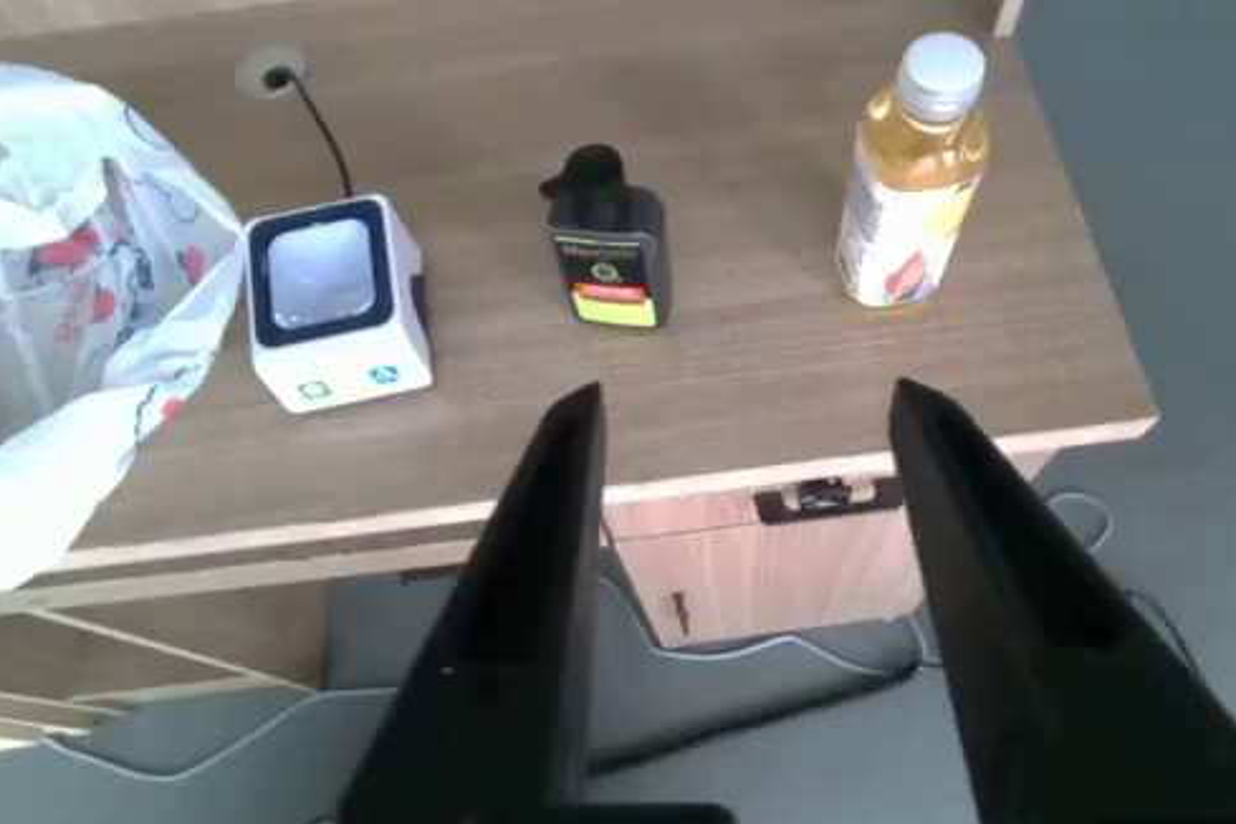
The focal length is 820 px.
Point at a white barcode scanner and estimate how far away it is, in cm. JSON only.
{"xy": [334, 302], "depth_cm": 50.5}
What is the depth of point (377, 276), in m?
0.508
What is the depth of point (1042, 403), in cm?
52.3
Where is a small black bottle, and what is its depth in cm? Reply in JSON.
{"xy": [602, 243], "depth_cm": 46.1}
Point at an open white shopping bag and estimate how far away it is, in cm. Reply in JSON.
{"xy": [11, 279], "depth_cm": 59.3}
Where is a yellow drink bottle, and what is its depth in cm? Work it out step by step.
Position in the image: (911, 173)
Opposite edges: (853, 160), (980, 182)
Size in pixels = √((980 - 853)² + (182 - 160)²) = 129 px
Physical size ≈ 6.9 cm
Distance = focal length · physical size / size in pixels = 820 · 6.9 / 129 = 43.9 cm
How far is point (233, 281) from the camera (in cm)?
52.2
